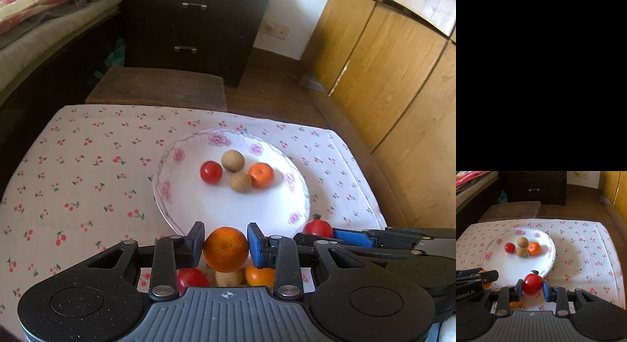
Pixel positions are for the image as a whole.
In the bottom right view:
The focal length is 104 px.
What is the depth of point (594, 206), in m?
0.835
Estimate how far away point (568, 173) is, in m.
0.829
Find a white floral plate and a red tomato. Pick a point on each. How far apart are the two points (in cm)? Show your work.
White floral plate: at (498, 267), depth: about 25.6 cm
Red tomato: at (533, 284), depth: about 13.2 cm
Offset across the image: about 9.0 cm
Depth offset = 25.6 - 13.2 = 12.4 cm
Total distance = sqrt(offset across the image^2 + depth offset^2) = sqrt(9.0^2 + 12.4^2) = 15.3 cm
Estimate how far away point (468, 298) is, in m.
0.075
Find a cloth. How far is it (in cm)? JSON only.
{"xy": [586, 250], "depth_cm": 25.4}
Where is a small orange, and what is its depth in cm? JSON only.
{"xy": [534, 248], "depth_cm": 24.9}
